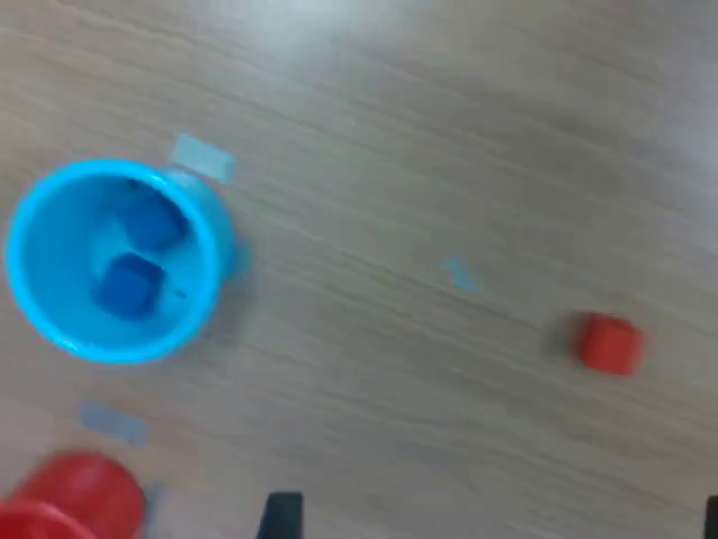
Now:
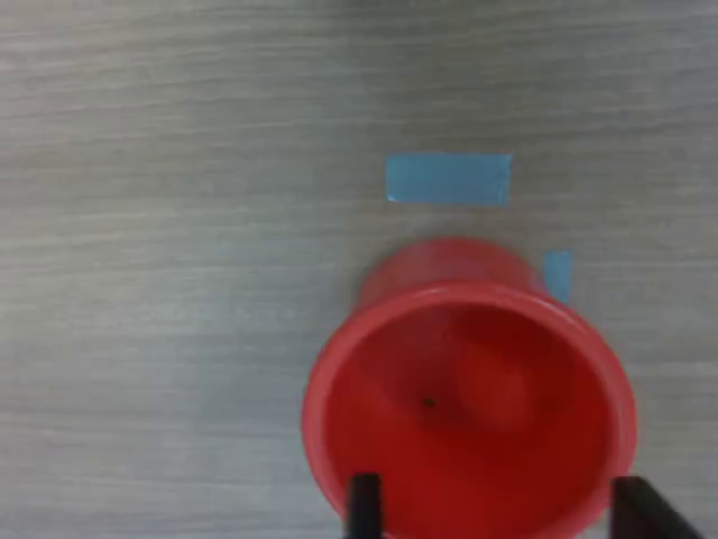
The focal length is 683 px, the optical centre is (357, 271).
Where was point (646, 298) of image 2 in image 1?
[201, 524]
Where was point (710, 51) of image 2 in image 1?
[260, 412]
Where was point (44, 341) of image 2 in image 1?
out of view
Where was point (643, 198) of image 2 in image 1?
[211, 471]
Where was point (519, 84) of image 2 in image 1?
[162, 392]
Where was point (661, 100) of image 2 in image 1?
[231, 426]
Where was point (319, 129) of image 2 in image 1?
[46, 373]
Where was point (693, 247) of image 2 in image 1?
[232, 506]
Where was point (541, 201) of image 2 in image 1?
[158, 454]
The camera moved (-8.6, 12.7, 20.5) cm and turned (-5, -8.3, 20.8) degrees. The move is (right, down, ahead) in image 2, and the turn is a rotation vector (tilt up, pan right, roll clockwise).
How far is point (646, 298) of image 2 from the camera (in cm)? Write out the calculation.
Match in image 1: (201, 524)
Lens distortion: small
With the camera's turn undone = (201, 524) rotated by (5, 8.3, -20.8) degrees = (388, 476)
Parallax in x = 388 - 646 = -258 px
Pixels from centre = 388 - 357 = 31 px
Depth = (focal length * move right - pixels from centre * move ahead) / parallax = (683 * (-8.6) - 31 * 20.5) / (-258) = (-5873.8 - 635.5) / (-258) = -6509.3 / (-258) = 25.2 cm
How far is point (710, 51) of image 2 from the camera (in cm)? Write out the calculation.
Match in image 1: (260, 412)
Lens distortion: small
With the camera's turn undone = (260, 412) rotated by (5, 8.3, -20.8) degrees = (403, 358)
Parallax in x = 403 - 710 = -307 px
Pixels from centre = 403 - 357 = 46 px
Depth = (focal length * move right - pixels from centre * move ahead) / parallax = (683 * (-8.6) - 46 * 20.5) / (-307) = (-5873.8 - 943) / (-307) = -6816.8 / (-307) = 22.2 cm
